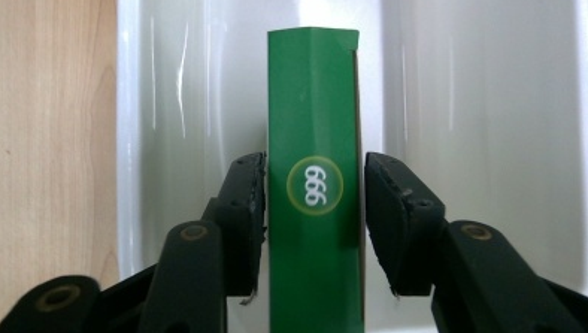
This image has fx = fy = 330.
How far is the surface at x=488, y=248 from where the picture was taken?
About 6.6 cm from the camera.

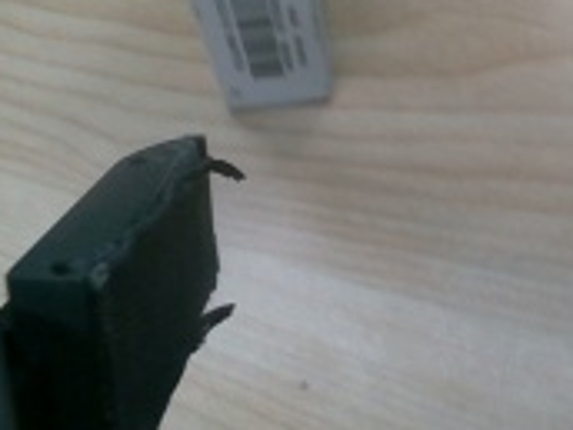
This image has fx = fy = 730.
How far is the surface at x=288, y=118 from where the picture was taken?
About 19.0 cm from the camera.

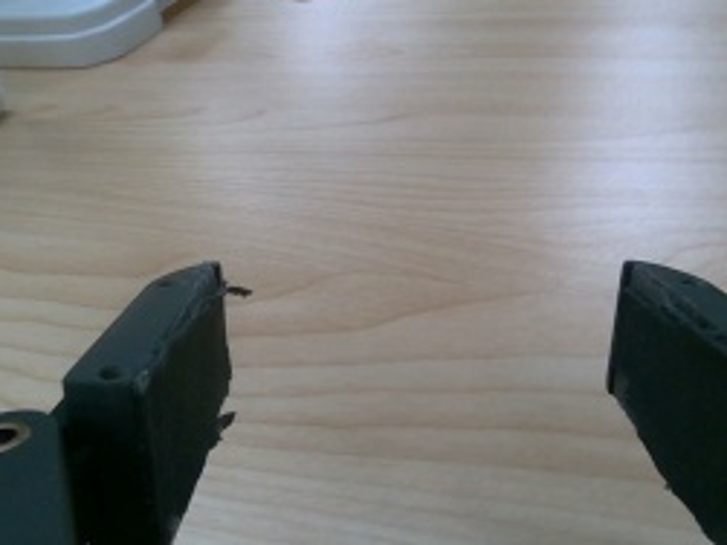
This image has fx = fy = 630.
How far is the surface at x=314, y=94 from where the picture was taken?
About 28.5 cm from the camera.

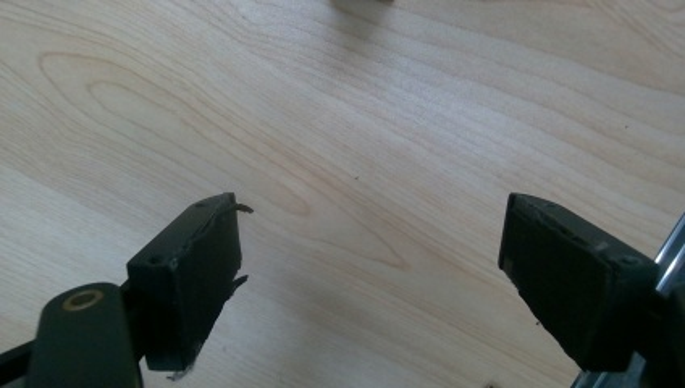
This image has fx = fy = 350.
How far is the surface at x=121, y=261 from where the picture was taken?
About 15.2 cm from the camera.

